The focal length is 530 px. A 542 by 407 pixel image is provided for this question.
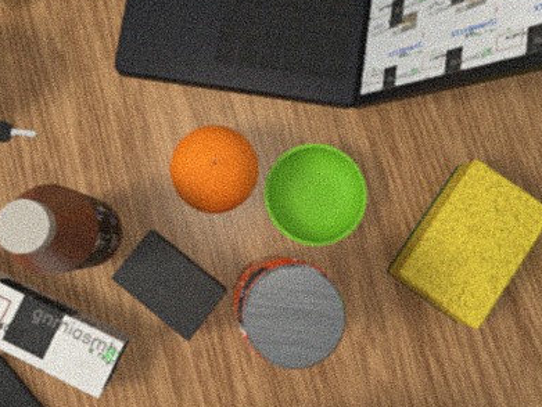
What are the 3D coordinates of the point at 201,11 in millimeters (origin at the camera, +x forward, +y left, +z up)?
(441, 59, 164)

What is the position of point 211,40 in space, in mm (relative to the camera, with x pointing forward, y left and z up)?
(440, 51, 138)

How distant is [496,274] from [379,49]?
197 millimetres

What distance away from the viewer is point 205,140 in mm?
384

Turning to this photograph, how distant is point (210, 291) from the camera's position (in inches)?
15.66

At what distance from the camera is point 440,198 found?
0.446 m

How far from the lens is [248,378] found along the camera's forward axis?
433 millimetres

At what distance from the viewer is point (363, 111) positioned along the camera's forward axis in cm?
46.0

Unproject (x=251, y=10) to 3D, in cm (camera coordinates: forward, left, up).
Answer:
(44.4, 1.7, 16.5)

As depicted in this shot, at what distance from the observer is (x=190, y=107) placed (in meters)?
0.446

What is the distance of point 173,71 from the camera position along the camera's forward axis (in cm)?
43.5

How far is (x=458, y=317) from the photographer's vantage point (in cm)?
42.5

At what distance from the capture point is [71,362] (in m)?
0.387
